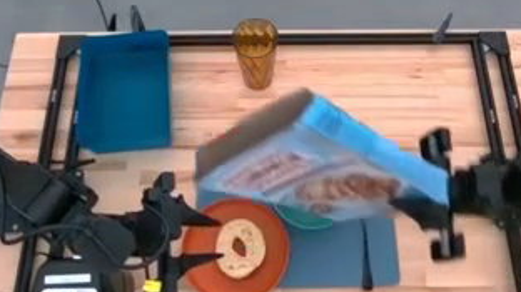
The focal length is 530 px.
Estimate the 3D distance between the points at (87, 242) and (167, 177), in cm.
17.1
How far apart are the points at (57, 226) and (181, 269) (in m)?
0.167
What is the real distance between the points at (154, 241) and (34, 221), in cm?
14.7
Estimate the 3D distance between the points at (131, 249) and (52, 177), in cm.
13.7
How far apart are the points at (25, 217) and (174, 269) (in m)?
0.197
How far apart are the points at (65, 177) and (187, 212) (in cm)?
17.2
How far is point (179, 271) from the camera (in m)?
0.709
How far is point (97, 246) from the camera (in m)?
0.612
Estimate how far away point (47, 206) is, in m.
0.661
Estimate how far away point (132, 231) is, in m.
0.702
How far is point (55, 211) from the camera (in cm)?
66.7
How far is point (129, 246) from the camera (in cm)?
69.0
